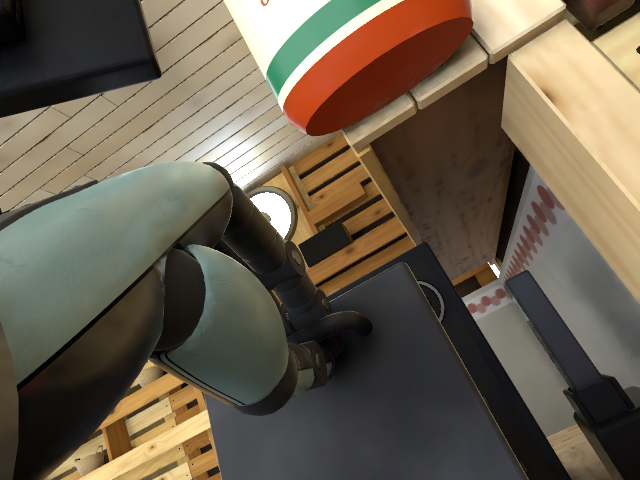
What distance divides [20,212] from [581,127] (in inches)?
16.17

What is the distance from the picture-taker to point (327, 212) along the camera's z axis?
7.167 ft

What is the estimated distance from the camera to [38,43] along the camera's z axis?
1.831 feet

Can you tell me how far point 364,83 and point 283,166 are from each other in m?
2.007

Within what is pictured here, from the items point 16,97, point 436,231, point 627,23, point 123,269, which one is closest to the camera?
point 123,269

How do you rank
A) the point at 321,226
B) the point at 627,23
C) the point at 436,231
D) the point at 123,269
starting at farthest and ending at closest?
the point at 321,226 > the point at 436,231 > the point at 627,23 > the point at 123,269

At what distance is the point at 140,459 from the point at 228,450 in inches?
92.40

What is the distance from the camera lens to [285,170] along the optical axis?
233.2cm

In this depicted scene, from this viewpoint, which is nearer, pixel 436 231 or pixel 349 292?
pixel 349 292

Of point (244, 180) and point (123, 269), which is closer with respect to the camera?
point (123, 269)

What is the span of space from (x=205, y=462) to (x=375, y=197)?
1.641 meters

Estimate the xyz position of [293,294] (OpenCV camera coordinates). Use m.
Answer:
(-0.011, 0.022, 0.167)

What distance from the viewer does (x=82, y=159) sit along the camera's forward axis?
5.666ft

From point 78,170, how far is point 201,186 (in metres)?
1.946

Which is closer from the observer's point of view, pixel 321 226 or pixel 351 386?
pixel 351 386

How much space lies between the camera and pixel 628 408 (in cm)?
50.2

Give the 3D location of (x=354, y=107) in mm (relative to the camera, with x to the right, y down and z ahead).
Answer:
(32, -123, 392)

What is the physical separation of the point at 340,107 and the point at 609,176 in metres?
0.234

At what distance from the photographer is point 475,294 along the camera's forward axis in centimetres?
190.7

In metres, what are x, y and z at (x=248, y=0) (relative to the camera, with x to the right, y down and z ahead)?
(-0.072, -0.241, 0.424)

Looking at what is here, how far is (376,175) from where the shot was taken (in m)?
0.492

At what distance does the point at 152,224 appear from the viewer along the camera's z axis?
0.281ft

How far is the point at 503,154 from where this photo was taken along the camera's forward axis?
76.6 centimetres
